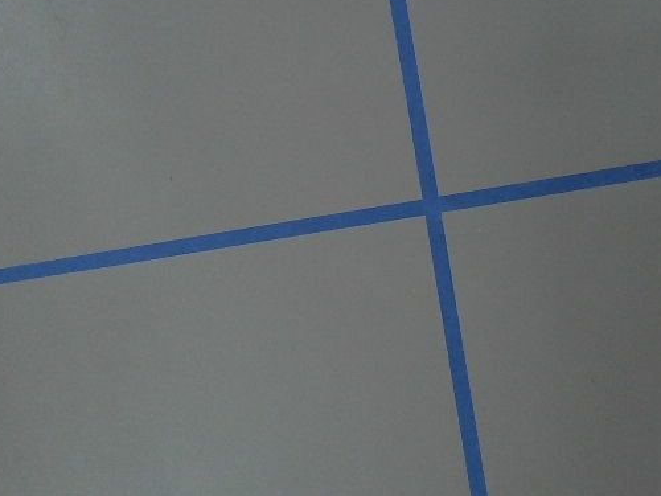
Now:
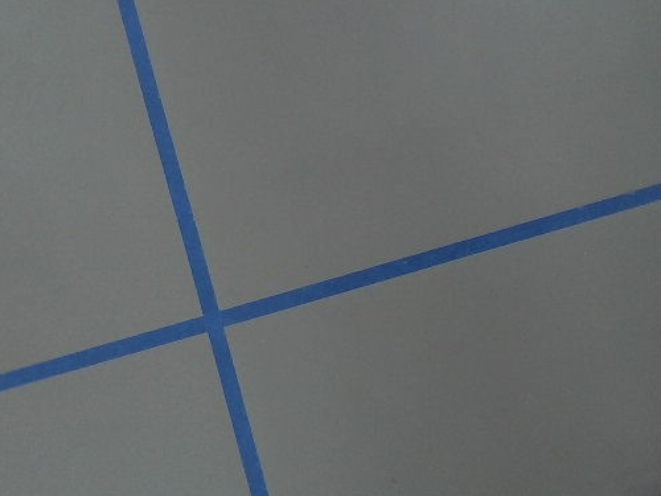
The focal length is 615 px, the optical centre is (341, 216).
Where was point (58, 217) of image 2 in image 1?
[292, 88]
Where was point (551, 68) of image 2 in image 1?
out of view
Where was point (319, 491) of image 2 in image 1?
[517, 381]
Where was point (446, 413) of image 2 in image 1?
[654, 323]
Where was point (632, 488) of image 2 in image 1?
out of view
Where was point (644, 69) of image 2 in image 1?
out of view
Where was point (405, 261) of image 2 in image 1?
[632, 168]
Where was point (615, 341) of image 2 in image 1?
out of view
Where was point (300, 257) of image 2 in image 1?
[526, 152]
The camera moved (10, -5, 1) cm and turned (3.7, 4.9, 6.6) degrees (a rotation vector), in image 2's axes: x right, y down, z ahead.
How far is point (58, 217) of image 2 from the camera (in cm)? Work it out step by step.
Same point in image 1: (292, 88)
Lens distortion: small
With the camera's turn undone = (292, 88) rotated by (-3.7, -4.9, -6.6) degrees = (227, 137)
Parallax in x = 227 − 58 = 169 px
Pixels from centre = 227 − 341 = -114 px
Depth = (focal length × move right − pixels from centre × move ahead) ÷ parallax = (615 × 10 − (-114) × 1) ÷ 169 = (6150 − (-114)) ÷ 169 = 6264 ÷ 169 = 37.1 cm
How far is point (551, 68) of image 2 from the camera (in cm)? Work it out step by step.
Same point in image 1: out of view, so can't triangulate
Estimated depth ≈ 38.1 cm
